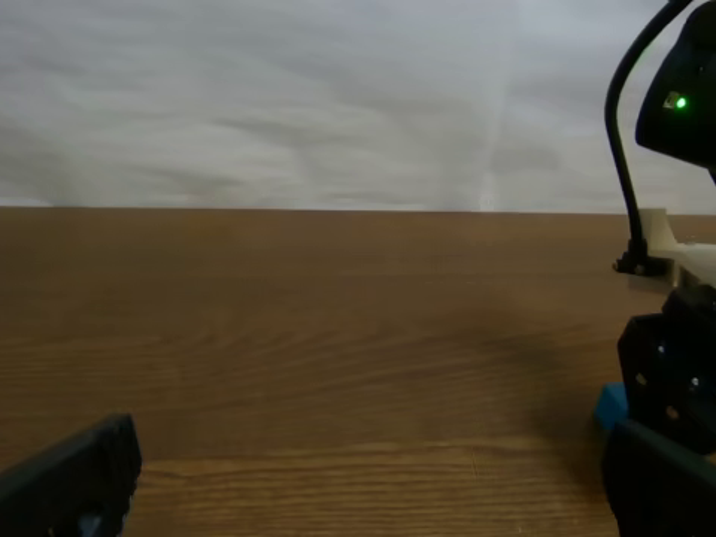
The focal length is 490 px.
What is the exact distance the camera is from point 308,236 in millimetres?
569

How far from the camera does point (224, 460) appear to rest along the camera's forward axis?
0.294 m

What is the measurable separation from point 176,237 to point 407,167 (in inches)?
11.71

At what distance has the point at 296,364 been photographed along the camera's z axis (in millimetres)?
374

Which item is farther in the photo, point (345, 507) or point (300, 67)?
point (300, 67)

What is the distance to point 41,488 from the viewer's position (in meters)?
0.072

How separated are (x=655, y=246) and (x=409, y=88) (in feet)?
1.228

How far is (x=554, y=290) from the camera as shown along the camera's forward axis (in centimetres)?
49.6

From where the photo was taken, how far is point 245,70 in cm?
55.1

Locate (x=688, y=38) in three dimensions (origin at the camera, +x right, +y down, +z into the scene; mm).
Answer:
(133, -93, 191)

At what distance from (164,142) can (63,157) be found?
119mm

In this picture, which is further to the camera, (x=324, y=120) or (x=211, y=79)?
(x=324, y=120)

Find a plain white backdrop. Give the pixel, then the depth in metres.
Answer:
(197, 90), 0.555 metres

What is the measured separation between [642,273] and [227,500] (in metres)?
0.282

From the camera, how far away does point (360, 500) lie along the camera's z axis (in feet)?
0.905

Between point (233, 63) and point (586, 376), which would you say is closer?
point (586, 376)

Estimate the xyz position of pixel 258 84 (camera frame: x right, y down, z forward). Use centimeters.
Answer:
(-11.4, -21.3, 56.0)

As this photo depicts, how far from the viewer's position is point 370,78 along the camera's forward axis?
569 mm
